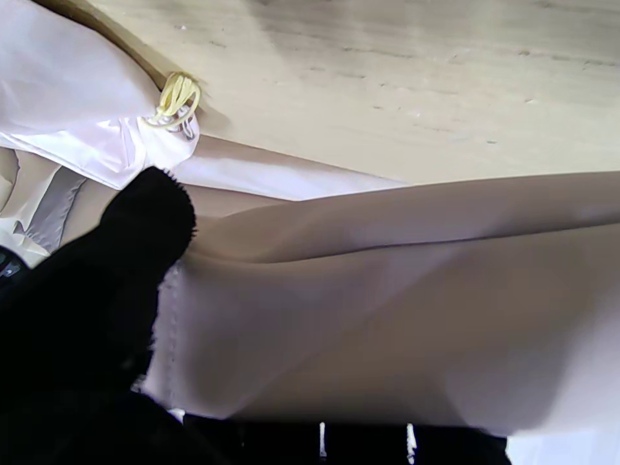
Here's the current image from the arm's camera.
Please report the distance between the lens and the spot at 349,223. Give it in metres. I'd estimate 0.088 m.
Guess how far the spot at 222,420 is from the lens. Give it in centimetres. Estimated at 8.9 cm.
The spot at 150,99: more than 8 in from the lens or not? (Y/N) Y
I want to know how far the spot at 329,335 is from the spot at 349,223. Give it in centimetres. Roughly 2.8 cm in a straight line.
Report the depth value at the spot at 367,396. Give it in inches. Around 3.4 in.
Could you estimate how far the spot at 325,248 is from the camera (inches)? It's roughly 3.5 in from the lens.
